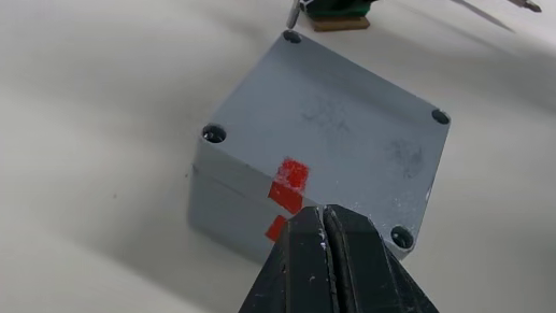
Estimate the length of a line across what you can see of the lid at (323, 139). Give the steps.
Real size ≈ 7.4 cm
Edge pixels: (232, 94), (428, 192)
Apparent size = √((428 − 232)² + (192 − 94)²) = 219 px
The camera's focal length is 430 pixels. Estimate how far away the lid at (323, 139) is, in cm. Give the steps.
Depth = focal length × real size ÷ apparent size = 430 × 7.4 ÷ 219 = 14.5 cm
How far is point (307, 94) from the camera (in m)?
0.154
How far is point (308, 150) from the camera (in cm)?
13.8
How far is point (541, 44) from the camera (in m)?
0.348
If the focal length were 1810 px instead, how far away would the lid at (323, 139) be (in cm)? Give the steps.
Depth = focal length × real size ÷ apparent size = 1810 × 7.4 ÷ 219 = 61.2 cm
